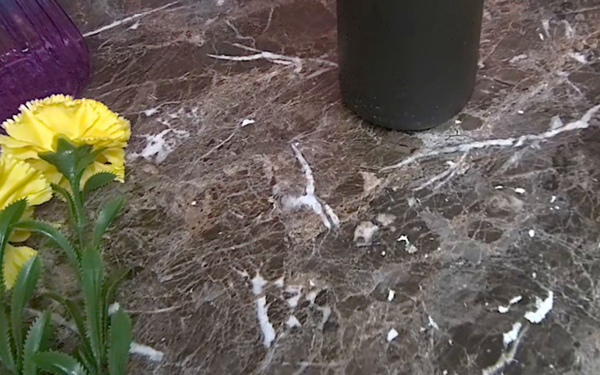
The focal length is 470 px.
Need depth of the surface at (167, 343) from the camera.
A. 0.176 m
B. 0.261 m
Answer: B
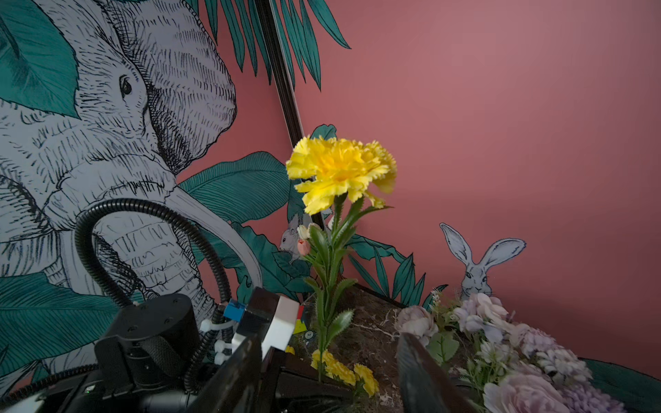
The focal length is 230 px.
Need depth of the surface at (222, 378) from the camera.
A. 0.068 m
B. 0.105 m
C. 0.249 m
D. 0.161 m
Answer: A
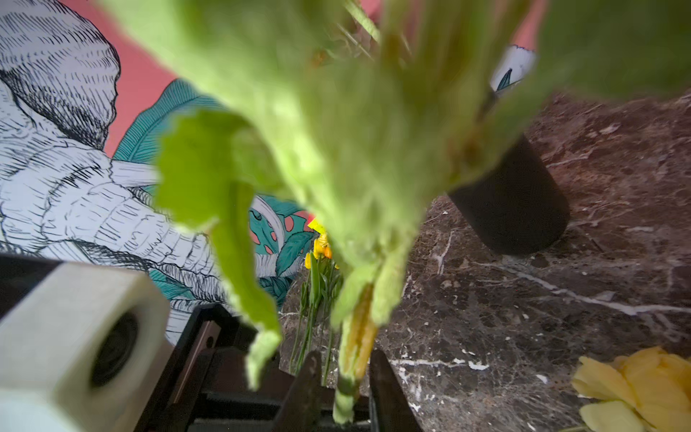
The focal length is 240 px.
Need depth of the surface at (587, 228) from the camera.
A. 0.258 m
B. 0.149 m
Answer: A
